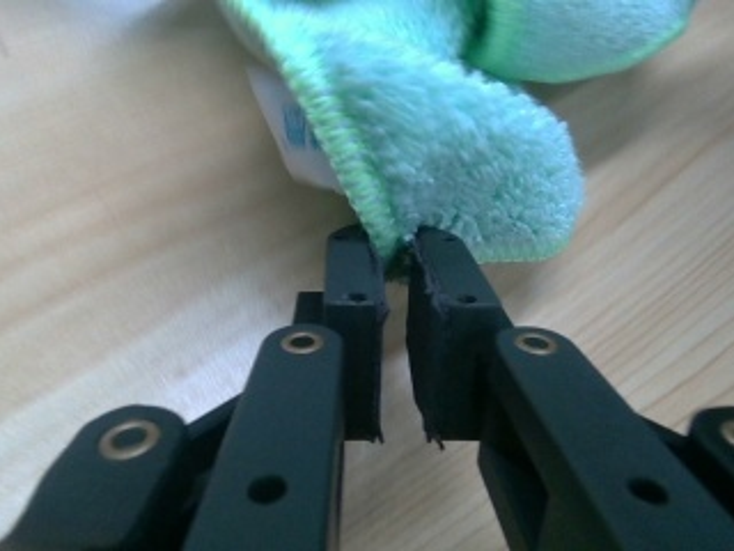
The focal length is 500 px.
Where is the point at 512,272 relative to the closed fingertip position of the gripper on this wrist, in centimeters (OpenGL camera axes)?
(3.3, 0.8, -2.4)

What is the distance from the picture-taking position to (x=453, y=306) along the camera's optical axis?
76 mm

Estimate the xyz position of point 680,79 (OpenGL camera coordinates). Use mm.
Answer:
(116, 73, -185)

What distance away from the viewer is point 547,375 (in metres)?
0.065

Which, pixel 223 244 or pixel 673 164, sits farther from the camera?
pixel 673 164

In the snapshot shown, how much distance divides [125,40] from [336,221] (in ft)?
0.323

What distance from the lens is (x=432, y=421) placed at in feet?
0.272

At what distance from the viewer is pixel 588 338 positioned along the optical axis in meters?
0.131

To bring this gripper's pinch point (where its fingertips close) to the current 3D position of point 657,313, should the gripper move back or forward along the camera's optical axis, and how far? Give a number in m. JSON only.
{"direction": "forward", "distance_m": 0.023}

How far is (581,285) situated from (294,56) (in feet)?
0.322

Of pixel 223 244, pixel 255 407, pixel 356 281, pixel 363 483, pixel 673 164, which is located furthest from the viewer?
pixel 673 164

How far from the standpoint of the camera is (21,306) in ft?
0.386

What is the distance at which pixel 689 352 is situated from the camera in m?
0.132

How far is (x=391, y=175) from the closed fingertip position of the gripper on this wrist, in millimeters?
33

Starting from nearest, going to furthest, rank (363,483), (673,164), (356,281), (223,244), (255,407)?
(255,407) < (356,281) < (363,483) < (223,244) < (673,164)

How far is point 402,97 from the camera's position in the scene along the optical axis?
0.090 metres

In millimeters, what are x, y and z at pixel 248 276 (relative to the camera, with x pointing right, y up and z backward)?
(-31, 0, -128)

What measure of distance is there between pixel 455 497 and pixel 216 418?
2.51 inches

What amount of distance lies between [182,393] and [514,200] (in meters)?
0.084

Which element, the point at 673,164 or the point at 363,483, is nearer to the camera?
the point at 363,483

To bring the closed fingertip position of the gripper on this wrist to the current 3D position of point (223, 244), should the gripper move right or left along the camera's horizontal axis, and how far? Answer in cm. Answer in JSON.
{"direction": "left", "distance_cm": 4.6}

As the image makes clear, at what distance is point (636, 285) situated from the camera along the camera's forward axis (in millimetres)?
140

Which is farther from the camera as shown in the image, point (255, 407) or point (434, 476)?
point (434, 476)

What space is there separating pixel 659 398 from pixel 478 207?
0.236ft

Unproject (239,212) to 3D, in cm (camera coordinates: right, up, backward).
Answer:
(-3.5, 1.7, -13.7)

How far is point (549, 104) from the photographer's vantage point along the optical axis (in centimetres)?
17.0

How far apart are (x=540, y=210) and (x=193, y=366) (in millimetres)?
85
